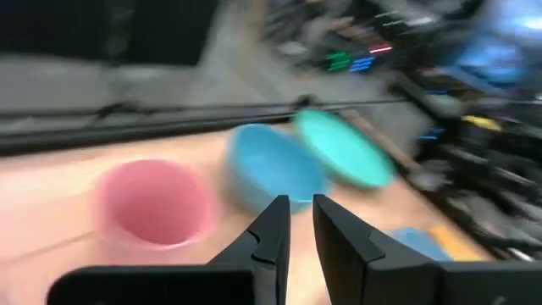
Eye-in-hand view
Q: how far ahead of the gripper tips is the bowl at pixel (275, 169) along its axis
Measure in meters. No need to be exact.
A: I'd say 0.31 meters.
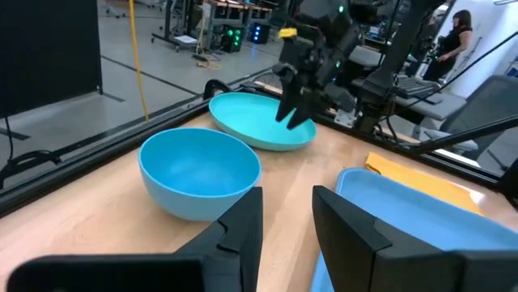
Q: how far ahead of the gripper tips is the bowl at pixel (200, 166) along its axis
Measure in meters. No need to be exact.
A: I'd say 0.27 meters.
